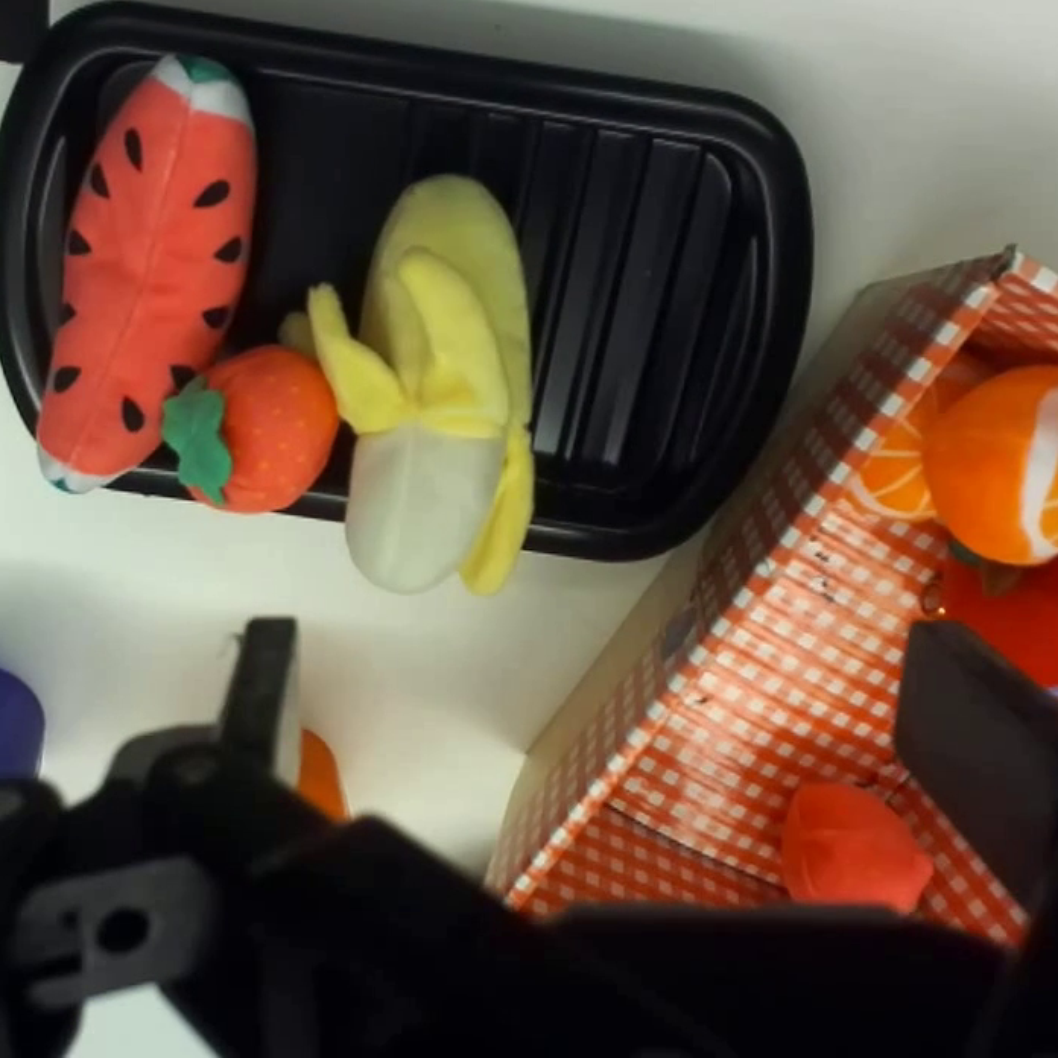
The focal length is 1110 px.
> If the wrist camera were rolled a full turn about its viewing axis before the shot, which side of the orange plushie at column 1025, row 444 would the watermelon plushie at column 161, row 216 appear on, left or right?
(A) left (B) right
(A) left
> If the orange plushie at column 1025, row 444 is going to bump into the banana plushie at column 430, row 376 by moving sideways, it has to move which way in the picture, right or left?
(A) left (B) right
(A) left
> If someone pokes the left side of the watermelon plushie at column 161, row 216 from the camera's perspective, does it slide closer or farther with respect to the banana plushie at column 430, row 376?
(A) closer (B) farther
(A) closer
